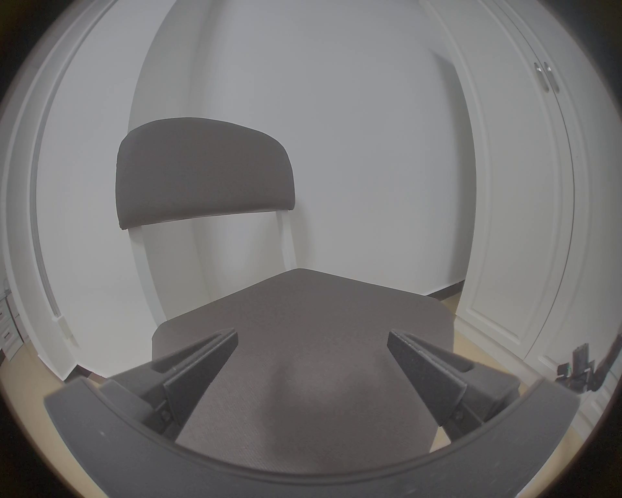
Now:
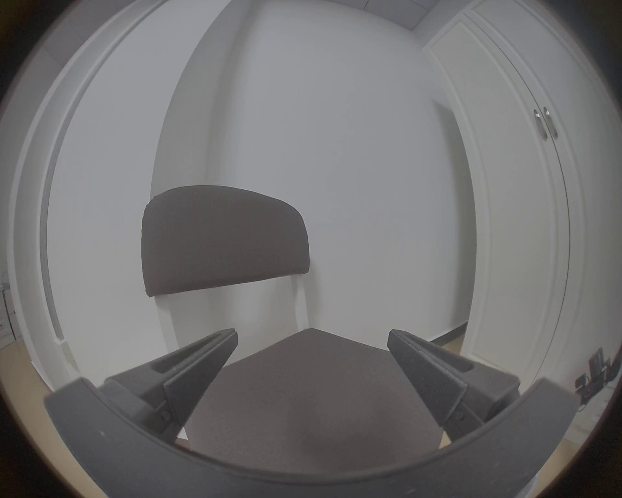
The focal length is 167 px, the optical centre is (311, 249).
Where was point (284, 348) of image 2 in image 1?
[268, 285]
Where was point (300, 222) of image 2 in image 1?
[283, 155]
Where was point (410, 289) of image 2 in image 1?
[406, 237]
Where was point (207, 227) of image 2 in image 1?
[180, 154]
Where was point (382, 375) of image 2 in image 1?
[372, 307]
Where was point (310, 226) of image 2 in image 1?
[297, 166]
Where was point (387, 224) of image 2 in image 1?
[380, 166]
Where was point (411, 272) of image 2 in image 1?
[406, 219]
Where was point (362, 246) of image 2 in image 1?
[353, 187]
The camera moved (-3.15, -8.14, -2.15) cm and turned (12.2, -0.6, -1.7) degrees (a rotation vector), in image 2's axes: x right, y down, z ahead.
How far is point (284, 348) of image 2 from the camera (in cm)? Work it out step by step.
Match in image 1: (268, 285)
Lens distortion: too large to triangulate
Estimated depth ≈ 35.0 cm
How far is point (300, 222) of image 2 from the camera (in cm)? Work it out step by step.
Match in image 1: (283, 155)
Lens distortion: too large to triangulate
Estimated depth ≈ 45.4 cm
